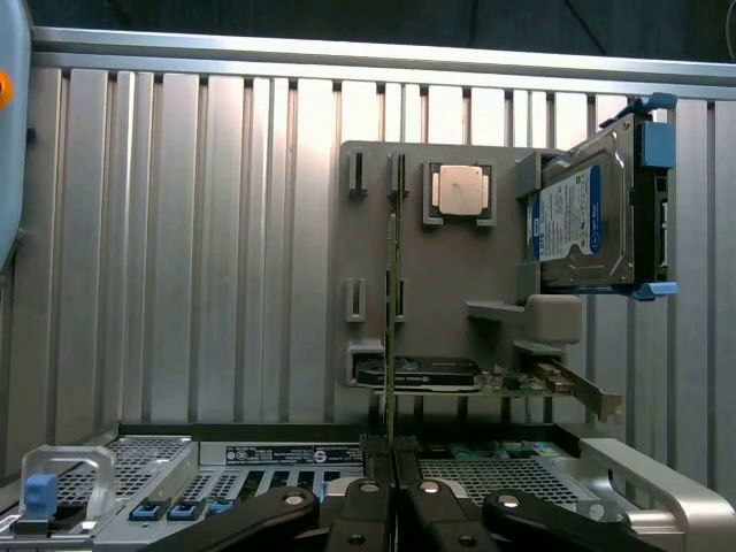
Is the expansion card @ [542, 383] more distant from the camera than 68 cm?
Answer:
nope
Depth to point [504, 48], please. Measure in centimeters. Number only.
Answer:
132.1
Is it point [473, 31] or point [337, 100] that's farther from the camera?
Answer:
point [473, 31]
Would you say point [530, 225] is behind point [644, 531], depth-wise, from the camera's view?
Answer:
yep
